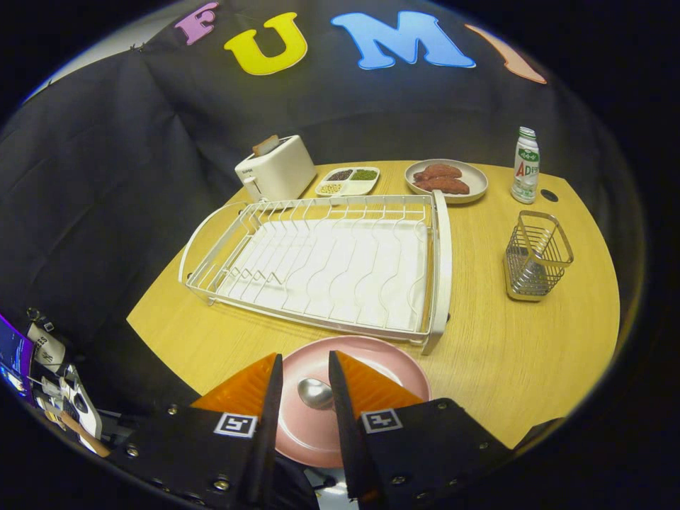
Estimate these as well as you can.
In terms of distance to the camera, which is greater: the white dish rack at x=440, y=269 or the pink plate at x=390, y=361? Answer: Of the white dish rack at x=440, y=269 and the pink plate at x=390, y=361, the camera is farther from the pink plate.
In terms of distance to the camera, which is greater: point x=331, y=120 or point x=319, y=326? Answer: Of point x=331, y=120 and point x=319, y=326, the camera is farther from point x=331, y=120.
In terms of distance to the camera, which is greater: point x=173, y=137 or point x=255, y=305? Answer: Of point x=173, y=137 and point x=255, y=305, the camera is farther from point x=173, y=137.
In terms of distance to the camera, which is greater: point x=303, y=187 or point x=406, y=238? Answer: Of point x=303, y=187 and point x=406, y=238, the camera is farther from point x=303, y=187.
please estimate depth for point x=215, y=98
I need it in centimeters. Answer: The photo places point x=215, y=98 at a depth of 62.0cm.
